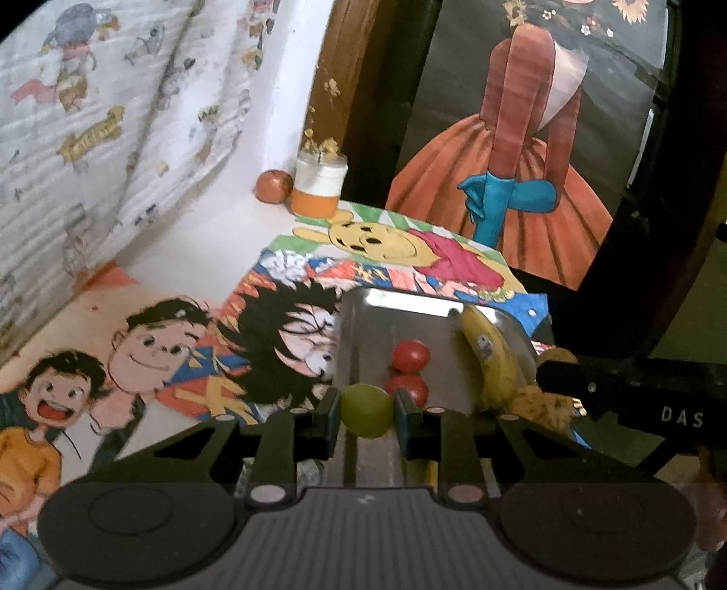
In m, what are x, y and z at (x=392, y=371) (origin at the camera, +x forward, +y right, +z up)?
(0.285, 0.023, -0.048)

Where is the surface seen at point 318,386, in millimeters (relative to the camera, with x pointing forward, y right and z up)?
(253, -36, -55)

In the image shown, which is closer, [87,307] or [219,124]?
[87,307]

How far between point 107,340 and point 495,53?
88.0 cm

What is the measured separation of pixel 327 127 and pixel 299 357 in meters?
0.456

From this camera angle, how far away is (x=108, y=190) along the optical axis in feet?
0.703

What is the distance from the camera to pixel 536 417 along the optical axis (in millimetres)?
216

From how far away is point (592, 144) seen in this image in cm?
62.2

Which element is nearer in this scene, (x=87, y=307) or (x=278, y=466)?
(x=278, y=466)

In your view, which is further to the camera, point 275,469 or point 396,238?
point 396,238

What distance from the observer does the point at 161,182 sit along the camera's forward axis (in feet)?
0.961

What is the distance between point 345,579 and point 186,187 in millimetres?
411

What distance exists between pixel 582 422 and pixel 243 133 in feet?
1.995

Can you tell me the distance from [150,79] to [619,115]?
0.958 m

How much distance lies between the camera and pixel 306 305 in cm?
33.5

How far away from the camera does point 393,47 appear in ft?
1.961

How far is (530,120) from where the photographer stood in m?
0.631

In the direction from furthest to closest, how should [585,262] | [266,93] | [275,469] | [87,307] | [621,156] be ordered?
[585,262], [621,156], [266,93], [87,307], [275,469]

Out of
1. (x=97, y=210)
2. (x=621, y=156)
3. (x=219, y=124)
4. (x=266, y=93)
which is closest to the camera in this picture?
(x=97, y=210)

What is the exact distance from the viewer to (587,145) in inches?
24.67

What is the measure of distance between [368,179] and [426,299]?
0.534 m

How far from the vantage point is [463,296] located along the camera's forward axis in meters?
0.398

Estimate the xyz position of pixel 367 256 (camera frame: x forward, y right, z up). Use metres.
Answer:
(0.461, 0.002, 0.081)
